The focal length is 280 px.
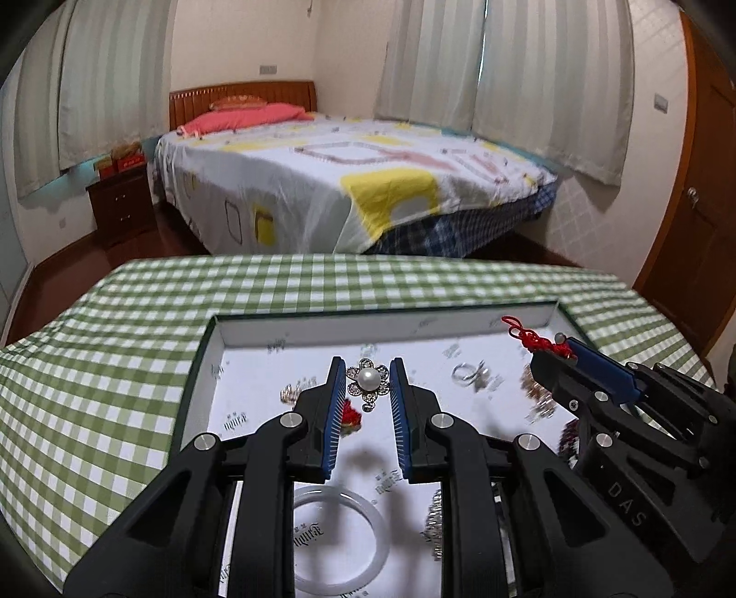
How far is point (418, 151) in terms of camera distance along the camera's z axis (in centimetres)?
73.2

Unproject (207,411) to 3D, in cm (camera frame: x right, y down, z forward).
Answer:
(-11.4, 8.1, 16.7)

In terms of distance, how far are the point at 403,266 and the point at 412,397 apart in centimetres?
29.7

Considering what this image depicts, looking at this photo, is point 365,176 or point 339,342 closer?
point 339,342

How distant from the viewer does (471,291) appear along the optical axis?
34.0 centimetres

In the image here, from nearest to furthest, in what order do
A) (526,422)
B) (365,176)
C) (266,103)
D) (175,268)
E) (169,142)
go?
(526,422), (175,268), (365,176), (169,142), (266,103)

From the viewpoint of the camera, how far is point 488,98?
48.70 inches

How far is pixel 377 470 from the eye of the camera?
0.15m

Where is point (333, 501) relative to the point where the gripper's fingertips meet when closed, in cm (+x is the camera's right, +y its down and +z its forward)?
(-2.0, 8.3, 0.2)

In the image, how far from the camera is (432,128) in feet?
5.07

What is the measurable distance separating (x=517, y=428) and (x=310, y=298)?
0.788 feet

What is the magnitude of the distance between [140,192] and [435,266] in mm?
1933

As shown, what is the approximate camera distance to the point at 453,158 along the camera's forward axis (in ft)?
2.51

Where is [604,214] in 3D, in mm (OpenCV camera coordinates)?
(1288, -452, 1104)

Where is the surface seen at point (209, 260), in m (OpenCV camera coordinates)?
(-0.225, -0.052, 0.358)

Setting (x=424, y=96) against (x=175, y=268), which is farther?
(x=424, y=96)

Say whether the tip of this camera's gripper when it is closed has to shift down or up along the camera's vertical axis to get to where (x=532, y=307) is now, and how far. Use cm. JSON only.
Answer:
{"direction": "up", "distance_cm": 2.4}

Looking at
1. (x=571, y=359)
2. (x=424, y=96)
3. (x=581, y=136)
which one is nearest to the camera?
(x=571, y=359)

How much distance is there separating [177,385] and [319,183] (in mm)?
330

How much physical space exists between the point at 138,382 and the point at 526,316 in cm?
36.7

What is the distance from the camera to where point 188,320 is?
0.849ft

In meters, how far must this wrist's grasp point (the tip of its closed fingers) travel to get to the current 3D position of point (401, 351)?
0.11

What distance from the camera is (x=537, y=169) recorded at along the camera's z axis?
1.13 metres

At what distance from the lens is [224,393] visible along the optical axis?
18.4 centimetres

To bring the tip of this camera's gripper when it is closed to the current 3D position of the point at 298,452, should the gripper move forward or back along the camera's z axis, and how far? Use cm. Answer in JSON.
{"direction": "back", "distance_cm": 6.3}

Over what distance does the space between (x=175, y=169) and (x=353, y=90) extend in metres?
1.62
